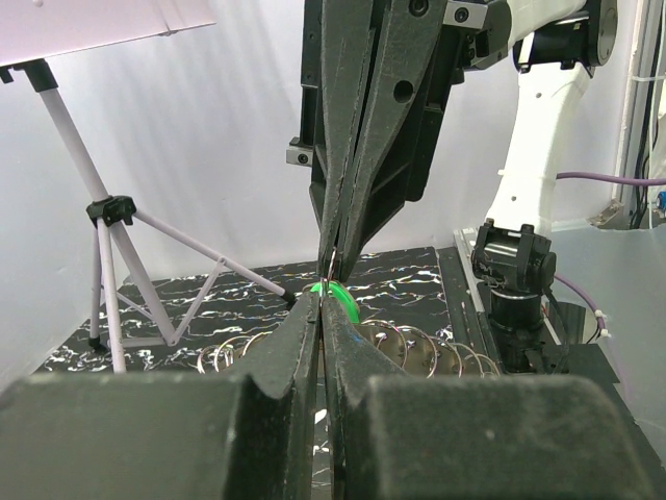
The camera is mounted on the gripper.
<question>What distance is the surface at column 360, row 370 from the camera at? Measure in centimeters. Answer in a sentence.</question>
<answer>Measured from the camera, the surface at column 360, row 370 is 7.9 centimeters away.</answer>
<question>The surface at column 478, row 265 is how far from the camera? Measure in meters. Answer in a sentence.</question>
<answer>The distance between the lens and the surface at column 478, row 265 is 0.502 meters.</answer>
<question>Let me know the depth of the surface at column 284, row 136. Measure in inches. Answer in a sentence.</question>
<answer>The surface at column 284, row 136 sits 29.2 inches from the camera.</answer>
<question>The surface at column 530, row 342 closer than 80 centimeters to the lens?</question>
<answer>Yes.</answer>
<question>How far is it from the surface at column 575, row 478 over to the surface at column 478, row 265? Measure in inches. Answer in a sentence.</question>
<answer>The straight-line distance between the surface at column 575, row 478 and the surface at column 478, row 265 is 19.8 inches.</answer>
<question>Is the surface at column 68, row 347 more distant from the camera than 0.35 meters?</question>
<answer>Yes.</answer>
